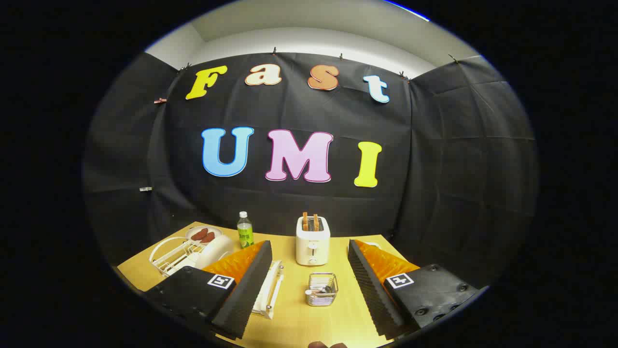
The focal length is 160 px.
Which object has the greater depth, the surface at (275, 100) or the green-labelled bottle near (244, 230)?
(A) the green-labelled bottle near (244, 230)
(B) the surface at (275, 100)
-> B
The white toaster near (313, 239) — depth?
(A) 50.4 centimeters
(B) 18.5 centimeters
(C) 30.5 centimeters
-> A
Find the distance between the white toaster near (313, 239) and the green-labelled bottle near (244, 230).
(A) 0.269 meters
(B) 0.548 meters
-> A
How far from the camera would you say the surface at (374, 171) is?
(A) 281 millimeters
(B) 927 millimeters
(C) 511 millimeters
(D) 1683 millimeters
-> B
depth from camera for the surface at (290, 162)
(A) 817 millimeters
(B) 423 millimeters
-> A
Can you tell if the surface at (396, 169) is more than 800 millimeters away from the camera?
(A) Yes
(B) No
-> A
